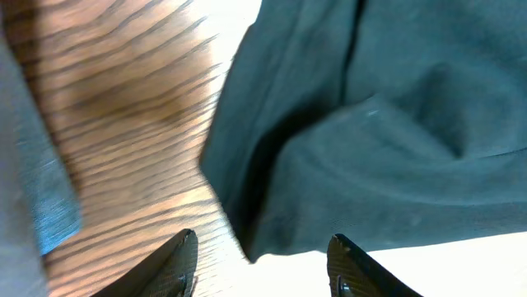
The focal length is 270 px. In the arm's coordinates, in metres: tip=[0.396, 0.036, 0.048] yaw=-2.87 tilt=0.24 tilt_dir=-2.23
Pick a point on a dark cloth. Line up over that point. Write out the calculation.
Dark cloth: pixel (366, 143)
Going straight down, the gripper lands at: (243, 179)
Gap right in the image ≈ 0.070 m
Gap up in the image ≈ 0.018 m
Image right, in the arm's axes = (cos(yaw), sin(yaw)) = (cos(-2.87), sin(-2.87)) = (-0.963, -0.268)
Image up, in the arm's axes = (-sin(yaw), cos(yaw)) = (0.268, -0.963)
Move = gap right × image right + gap up × image up = 0.070 × (-0.963, -0.268) + 0.018 × (0.268, -0.963) = (-0.063, -0.036) m
New position = tip + move = (0.396, 0.036) + (-0.063, -0.036) = (0.333, 0.000) m
Length of the move = √((-0.063)² + (-0.036)²) = 0.073 m
Lined up before the move (within 0.02 m)? 0.073 ≥ 0.02, so no
